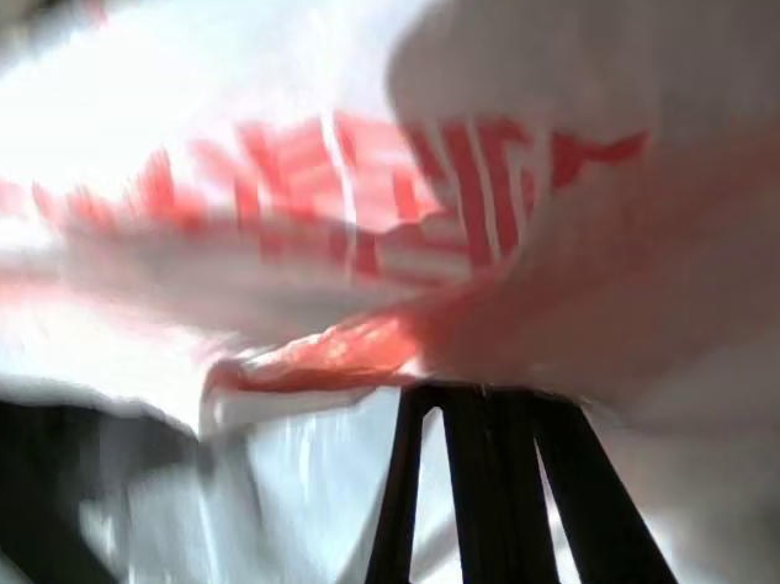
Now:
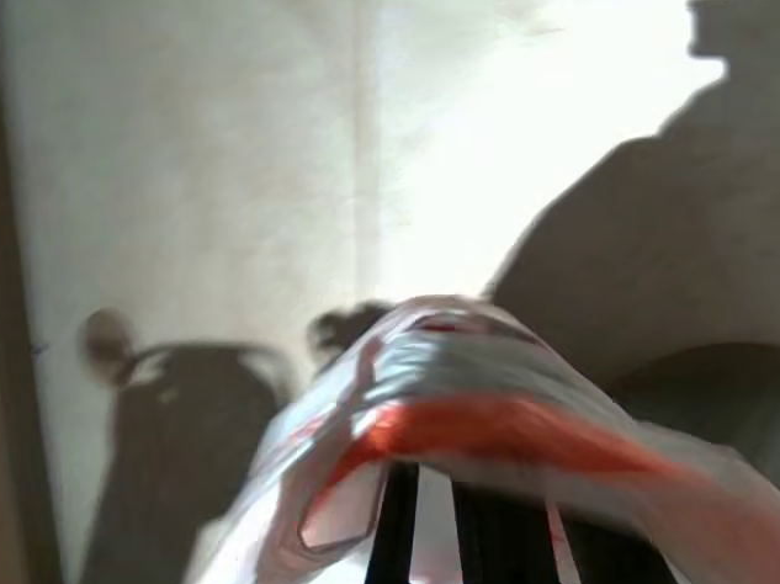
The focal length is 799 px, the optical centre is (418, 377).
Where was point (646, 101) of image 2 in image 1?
out of view
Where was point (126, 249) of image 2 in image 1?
out of view
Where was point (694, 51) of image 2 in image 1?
out of view
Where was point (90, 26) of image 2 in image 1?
out of view
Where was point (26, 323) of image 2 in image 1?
out of view
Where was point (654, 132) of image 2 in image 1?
out of view
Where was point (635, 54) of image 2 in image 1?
out of view
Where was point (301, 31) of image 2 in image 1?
out of view
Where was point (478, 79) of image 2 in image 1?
out of view
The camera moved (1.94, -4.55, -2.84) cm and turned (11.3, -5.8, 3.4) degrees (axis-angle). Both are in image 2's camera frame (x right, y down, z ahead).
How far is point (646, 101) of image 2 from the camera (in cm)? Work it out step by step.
In image 1: out of view, so can't triangulate
Estimated depth ≈ 36.6 cm
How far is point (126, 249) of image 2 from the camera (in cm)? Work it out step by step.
In image 1: out of view, so can't triangulate
Estimated depth ≈ 54.9 cm
